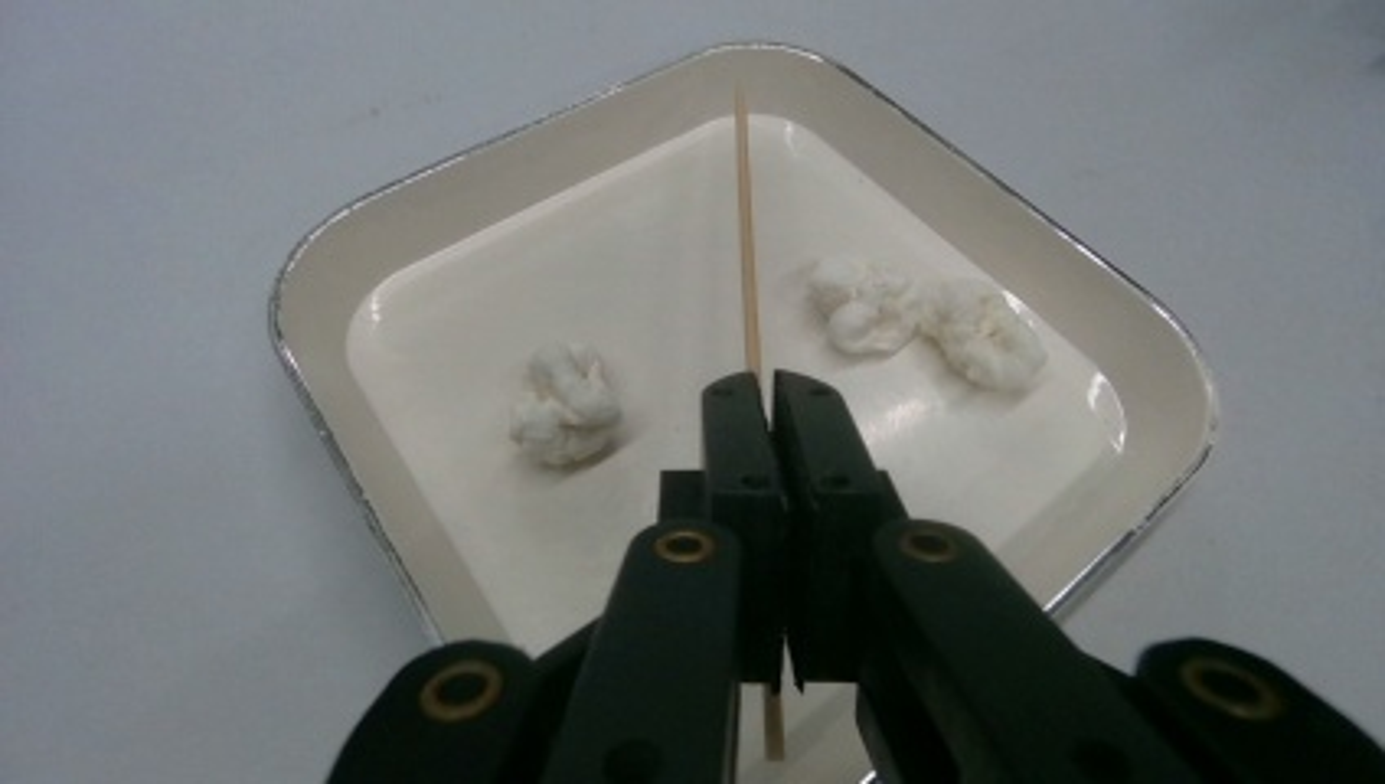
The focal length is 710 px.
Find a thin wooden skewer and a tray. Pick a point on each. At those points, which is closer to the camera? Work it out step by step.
Thin wooden skewer: pixel (743, 129), depth: about 19.5 cm
Tray: pixel (560, 236), depth: about 17.4 cm
Depths: 17.4 < 19.5
Closer to the camera: tray
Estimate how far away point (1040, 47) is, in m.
0.23
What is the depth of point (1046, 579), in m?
0.13
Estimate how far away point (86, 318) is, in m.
0.16
